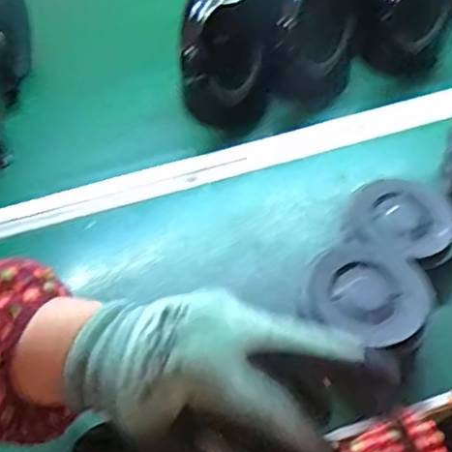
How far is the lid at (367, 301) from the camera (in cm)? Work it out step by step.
Opposite edges: (309, 266), (427, 321)
Real size: about 12.7 cm
Apparent size = sqrt((427 - 309)^2 + (321 - 266)^2) = 130 px
Focal length: about 610 px
Depth = focal length * real size / apparent size = 610 * 12.7 / 130 = 59.6 cm
